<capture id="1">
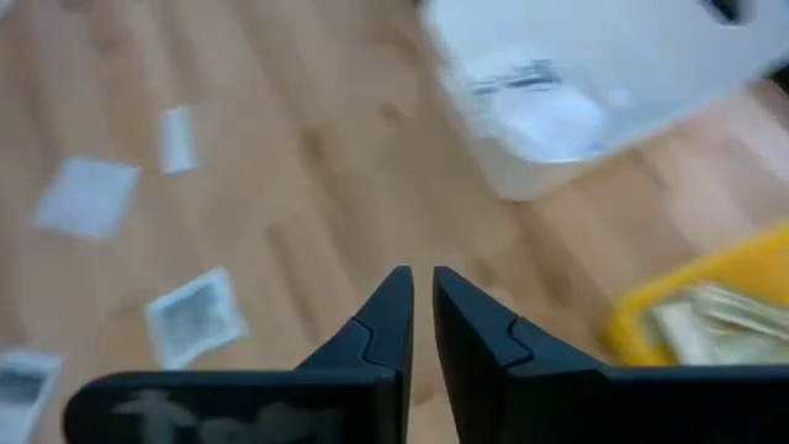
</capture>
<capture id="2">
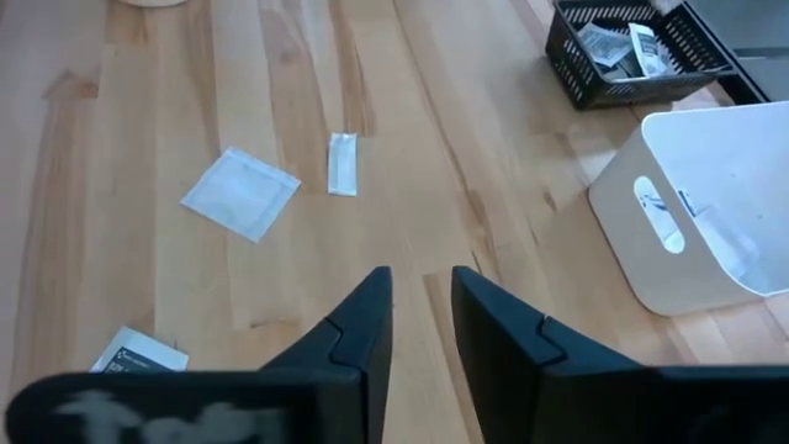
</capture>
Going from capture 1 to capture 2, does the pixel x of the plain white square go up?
Yes.
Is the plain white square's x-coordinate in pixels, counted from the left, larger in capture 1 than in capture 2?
No.
